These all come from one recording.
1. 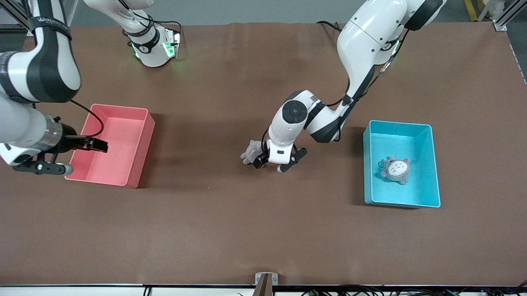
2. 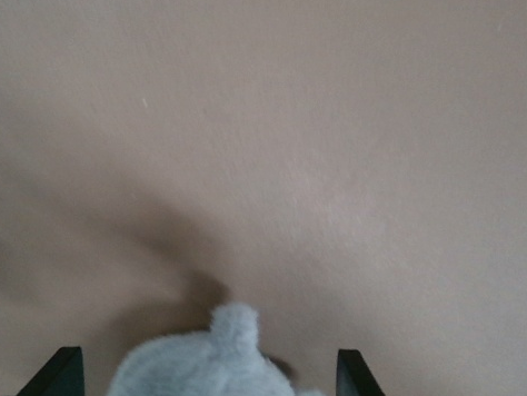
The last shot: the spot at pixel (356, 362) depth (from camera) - 13.8 centimetres.
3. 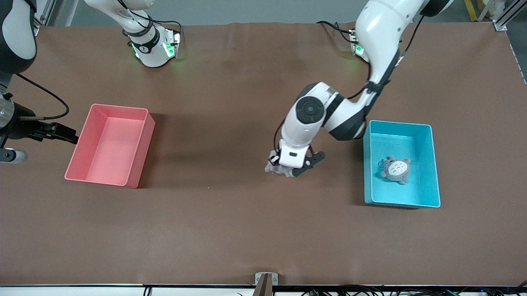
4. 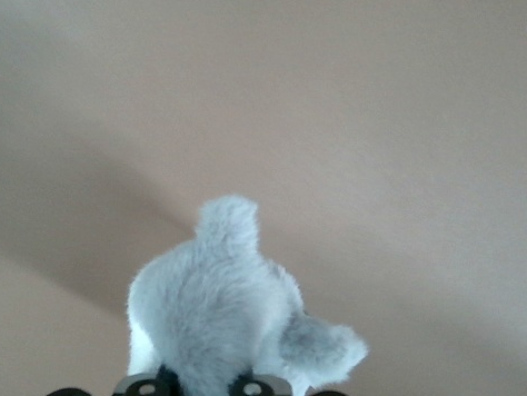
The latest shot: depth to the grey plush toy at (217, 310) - 13.0 centimetres.
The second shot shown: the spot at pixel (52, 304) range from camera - 18.4 centimetres.
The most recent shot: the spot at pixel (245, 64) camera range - 28.0 centimetres.
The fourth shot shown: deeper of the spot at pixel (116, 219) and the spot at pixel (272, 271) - The spot at pixel (116, 219).
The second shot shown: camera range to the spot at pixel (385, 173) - 21.7 centimetres.
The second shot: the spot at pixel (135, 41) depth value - 17.2 centimetres.
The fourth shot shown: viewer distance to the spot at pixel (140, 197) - 28.1 centimetres.
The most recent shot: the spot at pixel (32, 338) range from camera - 28.3 centimetres.
